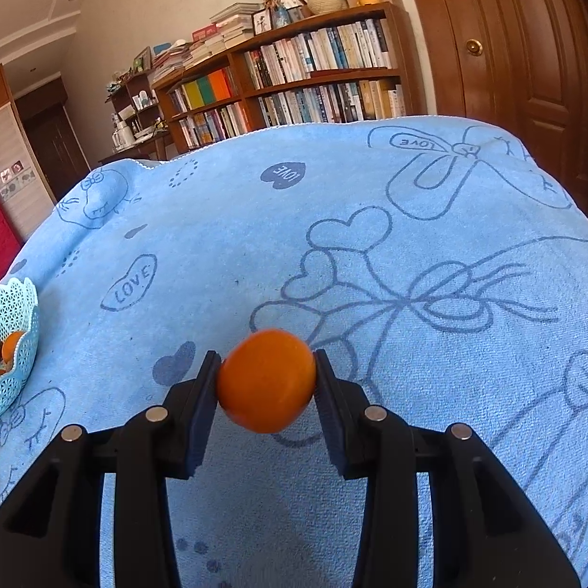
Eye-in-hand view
Query: Give me the depth of the orange fruit @ (x=267, y=378).
A: 5.3 cm
B: 10.0 cm
Result: B
Query: The orange fruit @ (x=267, y=378) width?
A: 3.5 cm
B: 2.4 cm
C: 7.4 cm
D: 5.1 cm
Result: A
Query: Calculate the distance from the blue towel @ (x=417, y=249) to the orange fruit @ (x=267, y=378).
A: 8.0 cm
B: 16.5 cm
Result: B
